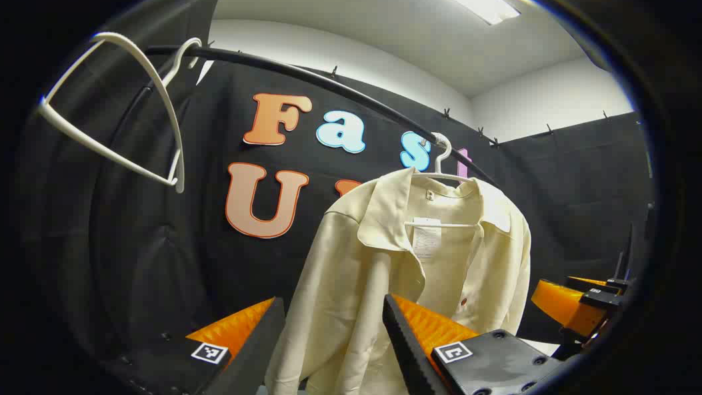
Out of the point at (198,222) and the point at (351,252), the one further from the camera is the point at (198,222).
Out of the point at (348,44) and the point at (403,171), the one further from the camera is the point at (348,44).
Out of the point at (375,216) and the point at (213,145), the one further from the camera is the point at (213,145).
The range from the camera to the point at (391,217) is 34.6 cm.
